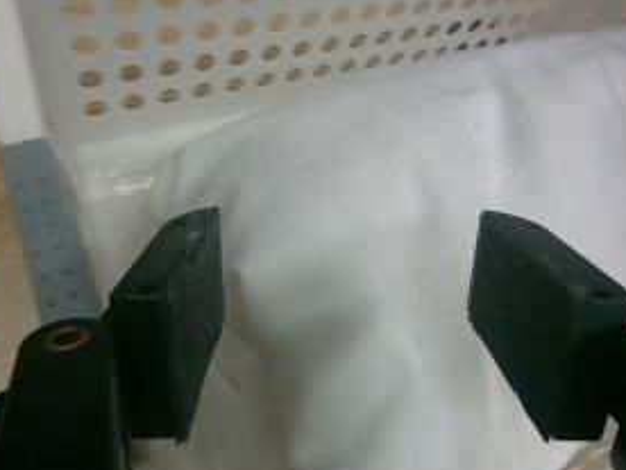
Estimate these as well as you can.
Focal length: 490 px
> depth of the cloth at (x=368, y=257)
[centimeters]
14.4 centimeters
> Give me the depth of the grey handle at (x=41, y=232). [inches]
4.2 inches
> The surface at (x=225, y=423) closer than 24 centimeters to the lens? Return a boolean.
True
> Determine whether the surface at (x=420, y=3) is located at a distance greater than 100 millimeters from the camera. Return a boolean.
True
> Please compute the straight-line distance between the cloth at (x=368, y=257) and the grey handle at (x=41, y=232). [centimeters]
8.5 centimeters
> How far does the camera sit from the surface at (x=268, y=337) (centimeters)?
14.2 centimeters
